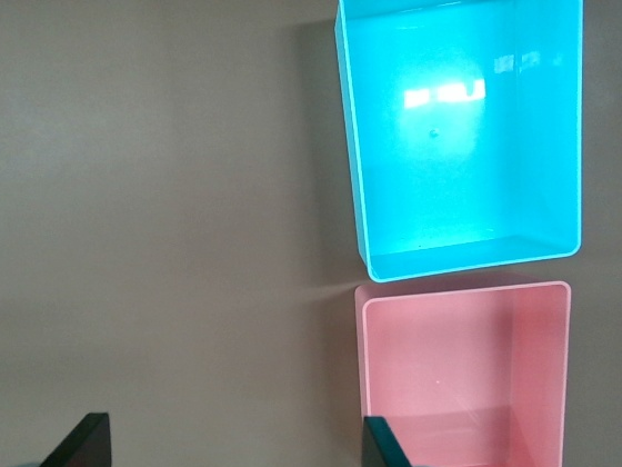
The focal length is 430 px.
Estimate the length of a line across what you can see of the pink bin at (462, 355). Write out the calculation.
True size ≈ 24.5 cm
Edge pixels: (361, 390), (564, 390)
Size in the image = 564 − 361 = 203 px
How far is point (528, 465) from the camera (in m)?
0.593
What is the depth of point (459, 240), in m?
0.578
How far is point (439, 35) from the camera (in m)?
0.528
